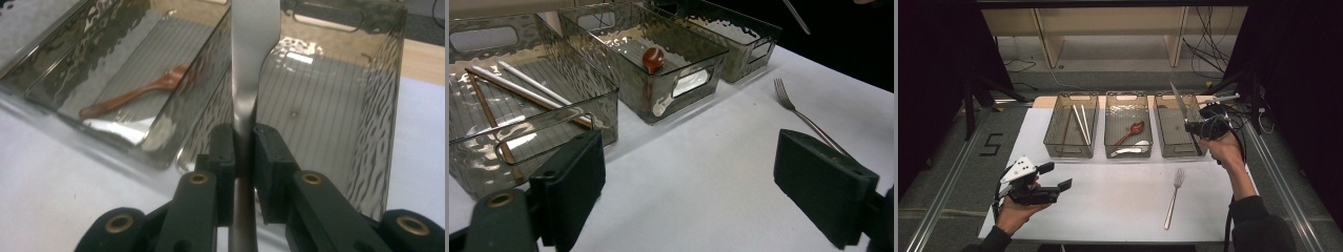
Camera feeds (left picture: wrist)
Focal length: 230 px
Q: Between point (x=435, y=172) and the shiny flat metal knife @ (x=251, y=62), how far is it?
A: About 0.267 m
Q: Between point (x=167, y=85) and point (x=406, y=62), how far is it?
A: About 0.335 m
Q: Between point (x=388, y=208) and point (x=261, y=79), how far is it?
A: About 0.203 m
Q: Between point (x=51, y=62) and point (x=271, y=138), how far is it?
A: About 0.326 m
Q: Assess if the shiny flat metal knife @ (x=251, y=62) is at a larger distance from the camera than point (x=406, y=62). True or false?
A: False
